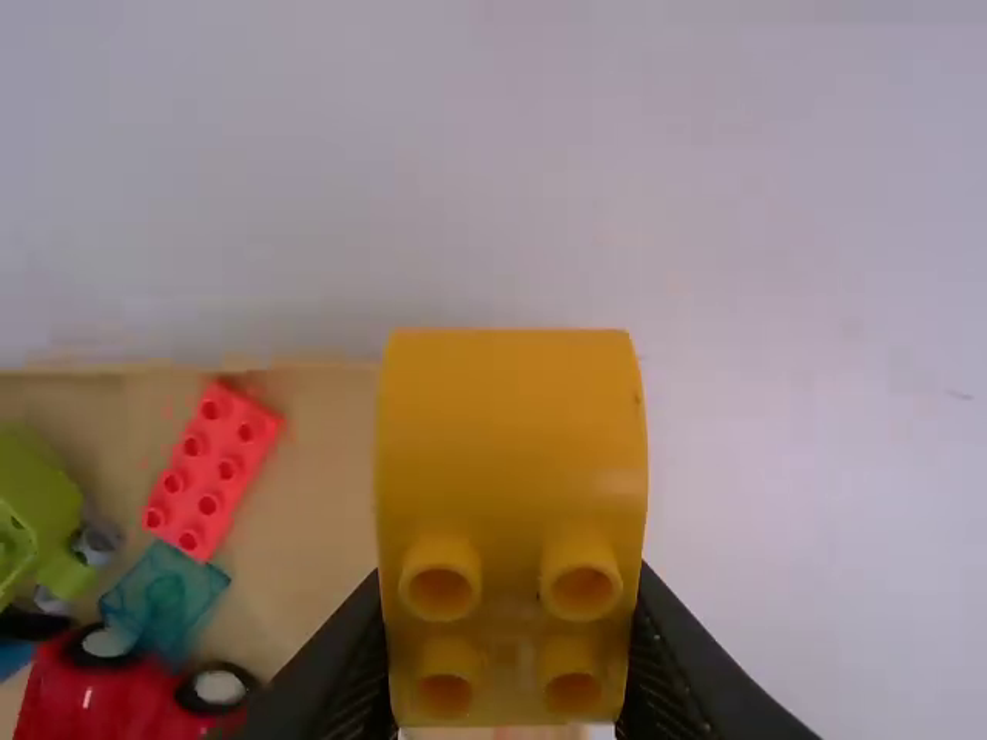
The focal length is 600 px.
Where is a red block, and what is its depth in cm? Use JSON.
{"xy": [232, 435], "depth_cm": 22.0}
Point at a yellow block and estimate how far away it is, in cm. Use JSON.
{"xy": [512, 481], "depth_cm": 6.9}
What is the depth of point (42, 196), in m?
0.241
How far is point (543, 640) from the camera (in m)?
0.077
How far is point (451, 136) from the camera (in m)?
0.222
